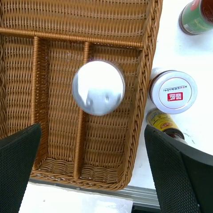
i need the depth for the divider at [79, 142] 314mm
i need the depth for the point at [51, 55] 333mm
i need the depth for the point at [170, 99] 248mm
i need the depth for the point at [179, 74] 239mm
